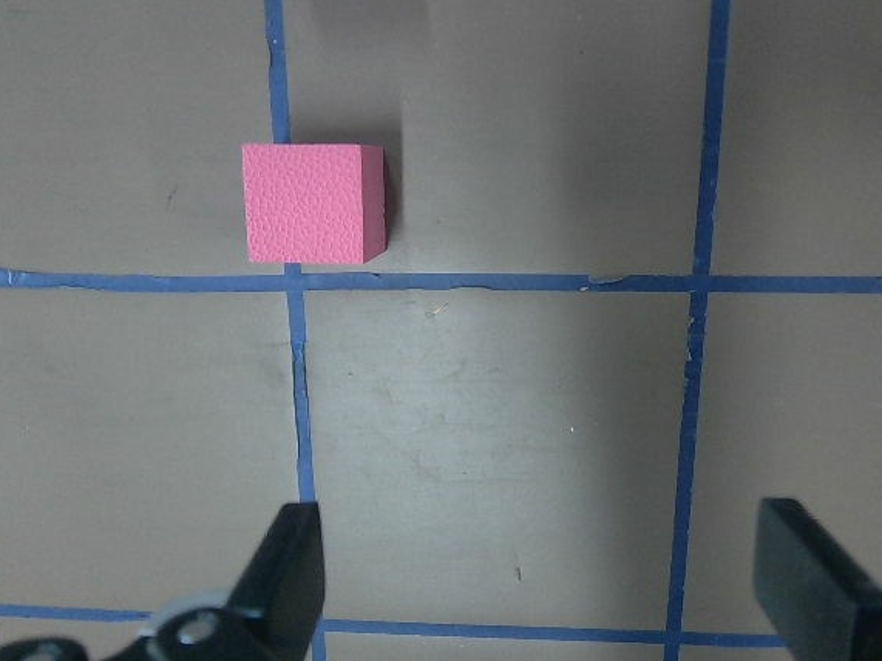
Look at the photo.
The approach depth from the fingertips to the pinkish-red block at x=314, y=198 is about 21.6 cm.
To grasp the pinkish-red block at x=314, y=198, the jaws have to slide left.
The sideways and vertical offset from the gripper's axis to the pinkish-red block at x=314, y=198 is 10.2 cm to the left and 6.4 cm up.
